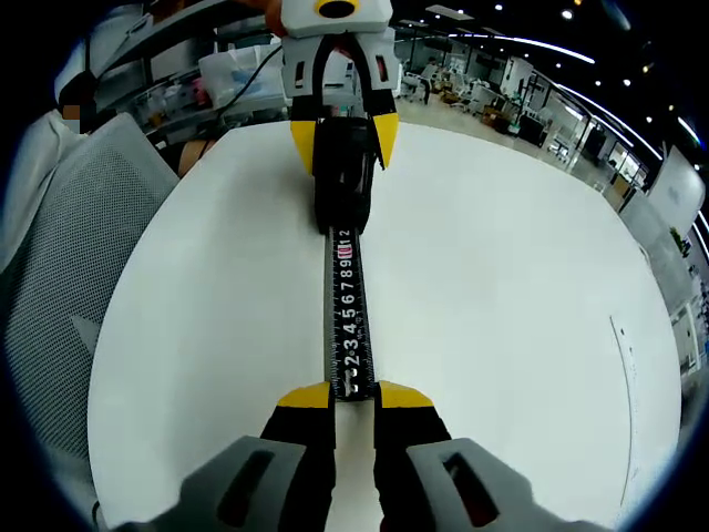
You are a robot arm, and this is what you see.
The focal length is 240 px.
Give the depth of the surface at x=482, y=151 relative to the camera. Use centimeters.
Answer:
36.7 cm
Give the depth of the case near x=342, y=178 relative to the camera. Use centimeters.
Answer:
15.6 cm
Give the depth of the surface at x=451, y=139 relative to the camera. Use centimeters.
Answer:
37.8 cm
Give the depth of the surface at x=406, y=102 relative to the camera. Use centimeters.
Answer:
337.6 cm
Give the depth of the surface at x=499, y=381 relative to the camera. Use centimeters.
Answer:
12.9 cm
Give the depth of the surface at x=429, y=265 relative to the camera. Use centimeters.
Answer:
18.4 cm
